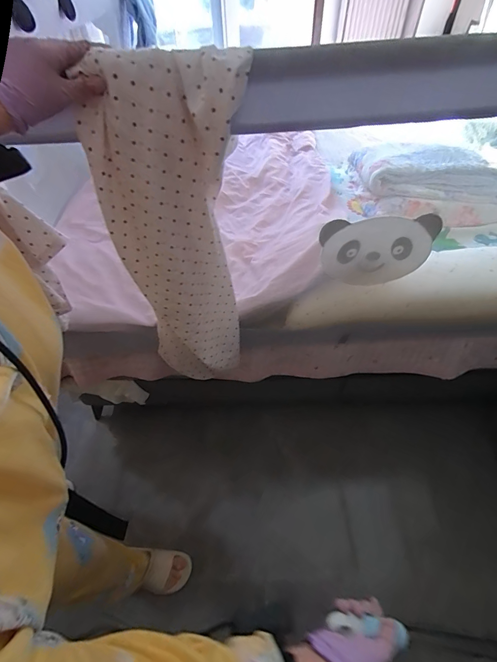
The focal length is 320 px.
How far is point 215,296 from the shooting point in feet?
2.210

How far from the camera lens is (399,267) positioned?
68.0 cm

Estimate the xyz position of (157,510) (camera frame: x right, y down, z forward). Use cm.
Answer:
(-37.1, 73.1, 130.8)

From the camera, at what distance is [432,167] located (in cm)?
114.3

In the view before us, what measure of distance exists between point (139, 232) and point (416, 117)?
0.458 metres

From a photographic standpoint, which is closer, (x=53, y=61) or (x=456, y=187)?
(x=53, y=61)

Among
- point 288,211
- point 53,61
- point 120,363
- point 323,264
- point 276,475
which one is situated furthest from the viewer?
point 276,475

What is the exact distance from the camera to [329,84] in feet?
1.463

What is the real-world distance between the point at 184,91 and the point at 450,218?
3.470 feet

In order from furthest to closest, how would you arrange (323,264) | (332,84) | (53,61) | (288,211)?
1. (288,211)
2. (323,264)
3. (332,84)
4. (53,61)

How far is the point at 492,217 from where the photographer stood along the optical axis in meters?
1.119

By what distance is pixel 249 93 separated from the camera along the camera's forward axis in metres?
0.434

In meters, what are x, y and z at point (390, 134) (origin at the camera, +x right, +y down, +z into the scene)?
(0.658, -0.912, 1.491)

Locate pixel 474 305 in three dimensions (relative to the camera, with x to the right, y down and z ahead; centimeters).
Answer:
(53.0, -6.1, 75.6)

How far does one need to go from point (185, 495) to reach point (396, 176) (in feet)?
4.891

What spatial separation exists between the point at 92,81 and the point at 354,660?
775mm

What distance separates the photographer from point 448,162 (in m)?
1.139

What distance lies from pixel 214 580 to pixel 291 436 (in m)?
0.551

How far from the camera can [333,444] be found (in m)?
1.249

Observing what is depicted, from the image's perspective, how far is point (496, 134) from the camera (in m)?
1.537

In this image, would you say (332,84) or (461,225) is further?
(461,225)

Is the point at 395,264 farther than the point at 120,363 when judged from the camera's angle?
No

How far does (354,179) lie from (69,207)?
120.7 centimetres
